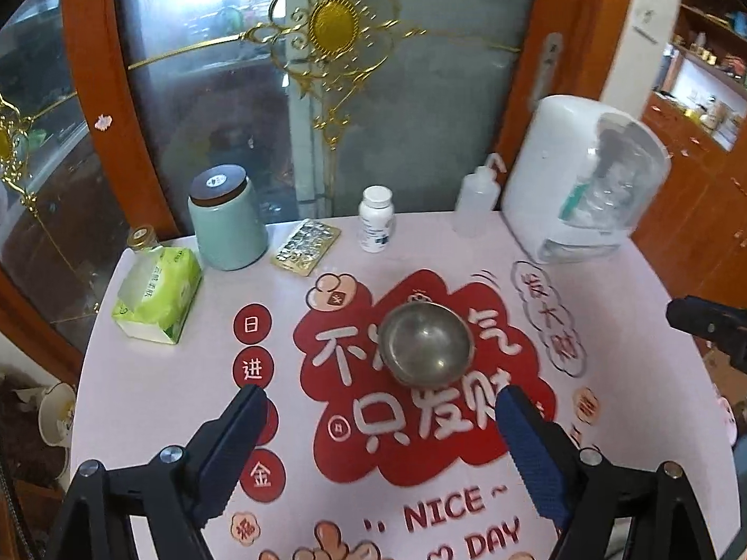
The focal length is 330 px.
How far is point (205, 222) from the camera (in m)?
0.395
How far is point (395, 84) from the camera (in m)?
0.417
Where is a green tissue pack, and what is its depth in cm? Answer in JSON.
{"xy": [158, 293], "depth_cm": 37.1}
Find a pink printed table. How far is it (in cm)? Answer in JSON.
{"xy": [158, 383], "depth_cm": 35.7}
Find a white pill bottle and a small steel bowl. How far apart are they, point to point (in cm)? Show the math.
White pill bottle: at (377, 219), depth ≈ 45.9 cm
Small steel bowl: at (426, 344), depth ≈ 39.0 cm
Gap across the image ≈ 18.1 cm
Depth gap = 45.9 - 39.0 = 6.9 cm
Straight-line distance = √(gap across the image² + depth gap²) = √(18.1² + 6.9²) = 19.4 cm
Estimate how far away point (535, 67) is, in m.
0.389
